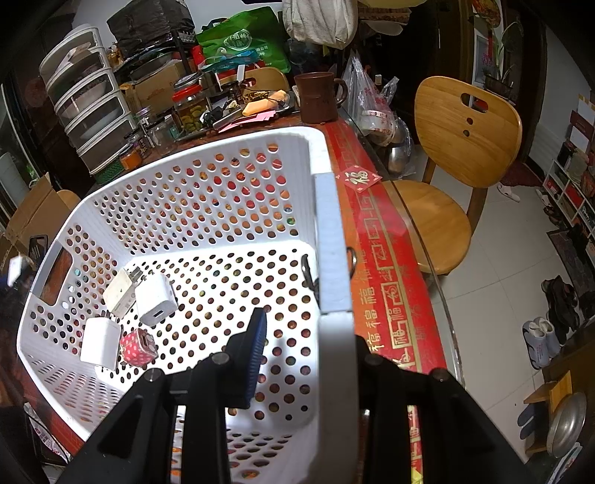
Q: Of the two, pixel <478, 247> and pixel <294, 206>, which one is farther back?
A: pixel <478, 247>
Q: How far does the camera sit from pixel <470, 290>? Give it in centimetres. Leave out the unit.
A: 89.2
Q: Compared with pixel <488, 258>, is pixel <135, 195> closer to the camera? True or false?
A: true
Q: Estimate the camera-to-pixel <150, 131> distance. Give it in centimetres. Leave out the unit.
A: 45.9
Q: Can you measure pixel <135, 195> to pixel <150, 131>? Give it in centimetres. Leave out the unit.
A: 43.0
